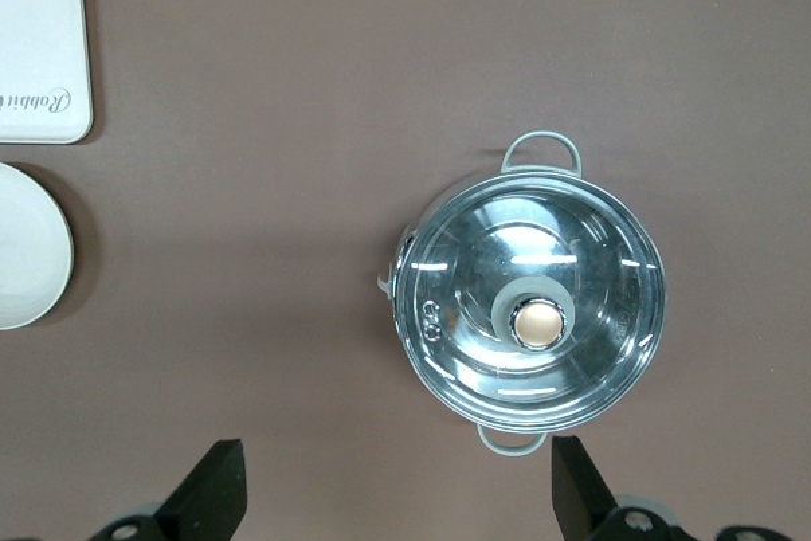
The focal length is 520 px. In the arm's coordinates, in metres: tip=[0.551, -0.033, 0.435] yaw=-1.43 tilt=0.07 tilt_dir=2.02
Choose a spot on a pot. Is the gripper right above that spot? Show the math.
Pot: pixel (524, 285)
Spot straight below the gripper: (442, 264)
Gap right in the picture ≈ 0.074 m
Gap up in the picture ≈ -0.004 m
Picture right, in the arm's axes = (cos(yaw), sin(yaw)) = (cos(-1.43), sin(-1.43)) = (0.140, -0.990)
Picture up, in the arm's axes = (-sin(yaw), cos(yaw)) = (0.990, 0.140)
Move = gap right · picture right + gap up · picture up = 0.074 · (0.140, -0.990) + (-0.004) · (0.990, 0.140) = (0.006, -0.074) m
Target = tip + move = (0.551, -0.033) + (0.006, -0.074) = (0.557, -0.107) m
Distance to move = √(0.006² + (-0.074)²) = 0.074 m
Lined up (within 0.02 m)? 0.074 ≥ 0.02, so no
